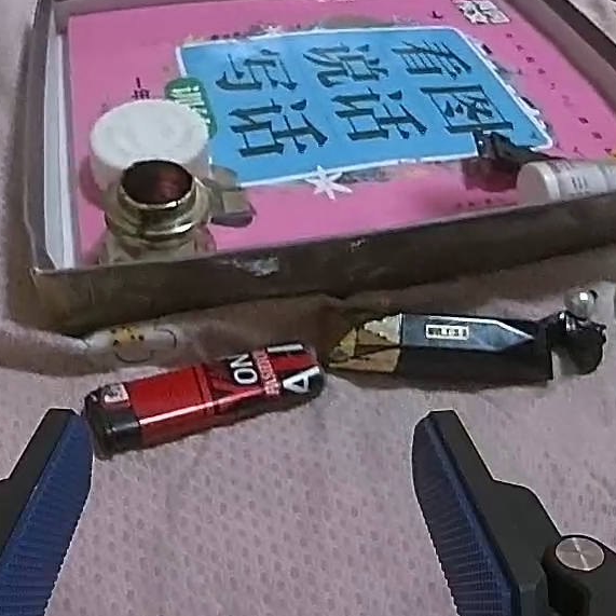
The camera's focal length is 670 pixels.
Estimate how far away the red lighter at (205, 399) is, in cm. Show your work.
Actual span ≈ 2.2 cm
Endpoints: (195, 364), (213, 427)
Apparent span = √((213 − 195)² + (427 − 364)²) = 66 px
Depth = focal length × actual span / apparent span = 670 × 2.2 / 66 = 22.3 cm
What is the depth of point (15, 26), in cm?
35.0
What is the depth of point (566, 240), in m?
0.257
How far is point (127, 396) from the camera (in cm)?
20.4
